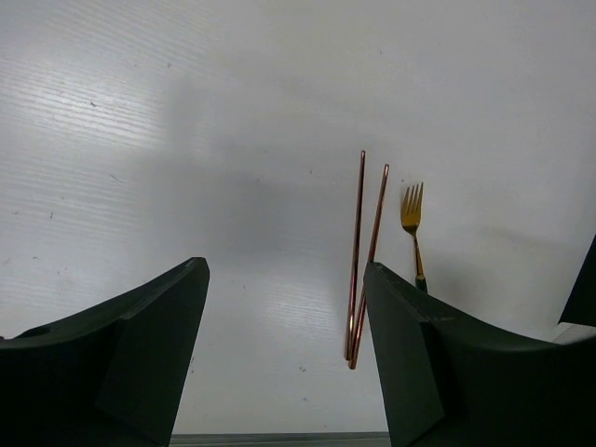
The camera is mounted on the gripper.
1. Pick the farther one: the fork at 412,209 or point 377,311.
Probably the fork at 412,209.
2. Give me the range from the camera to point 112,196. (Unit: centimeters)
Estimated at 29.4 centimeters.
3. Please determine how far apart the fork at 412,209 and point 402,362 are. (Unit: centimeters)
They're about 31.0 centimeters apart.
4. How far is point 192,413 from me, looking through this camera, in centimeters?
Around 36.7 centimeters.
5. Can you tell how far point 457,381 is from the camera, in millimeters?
63 millimeters, roughly.
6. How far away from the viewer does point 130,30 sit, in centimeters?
It's roughly 26.9 centimeters from the lens.
